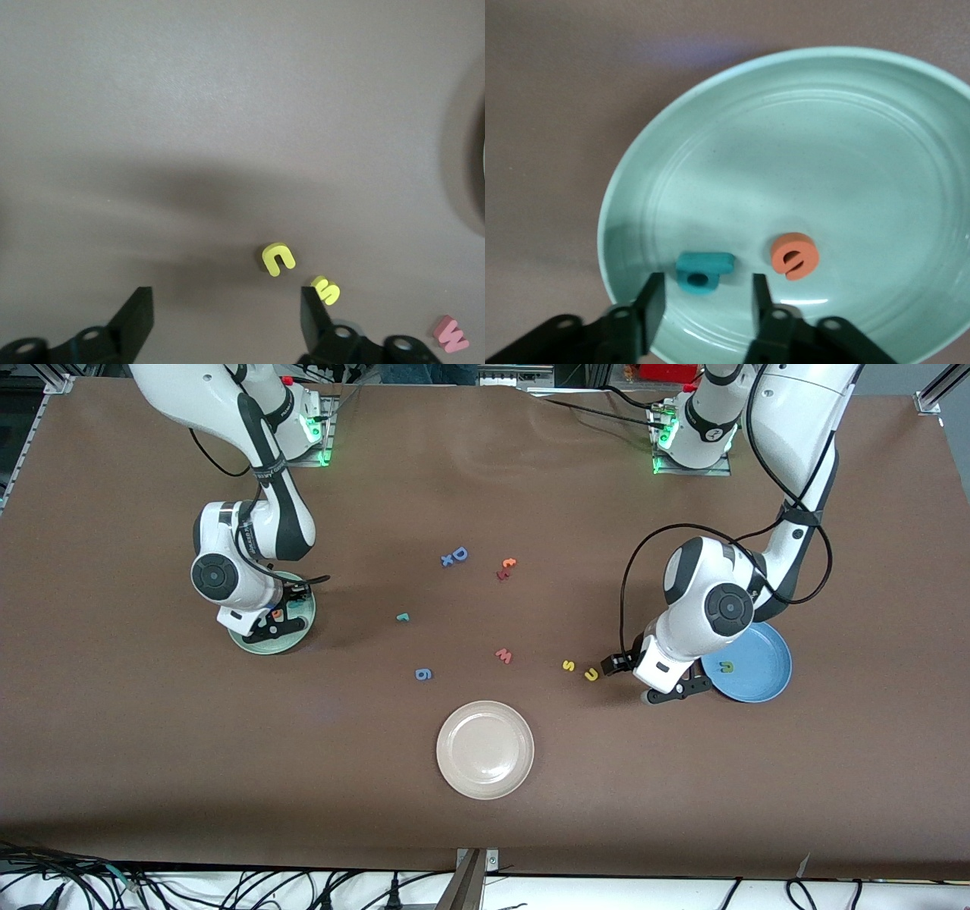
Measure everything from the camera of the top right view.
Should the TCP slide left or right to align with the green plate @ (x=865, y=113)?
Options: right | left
right

